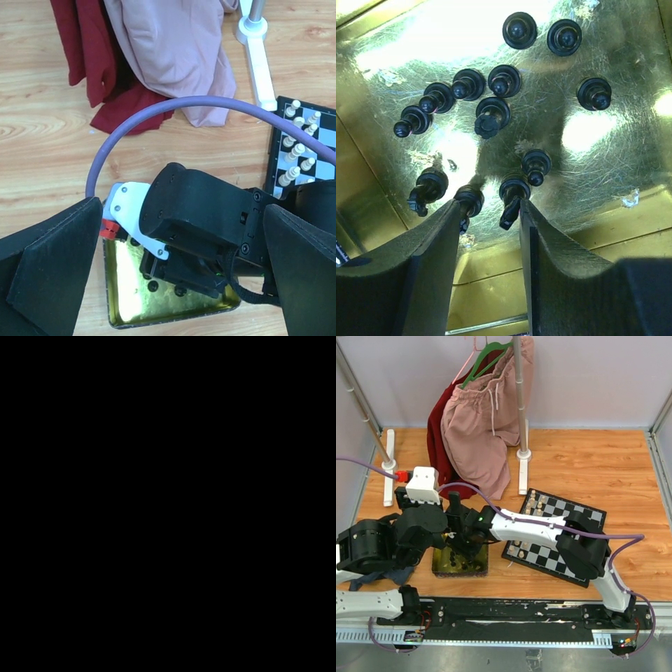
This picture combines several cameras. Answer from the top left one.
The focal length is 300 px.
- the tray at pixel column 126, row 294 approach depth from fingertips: 2.2 inches
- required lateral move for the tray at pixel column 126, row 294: left
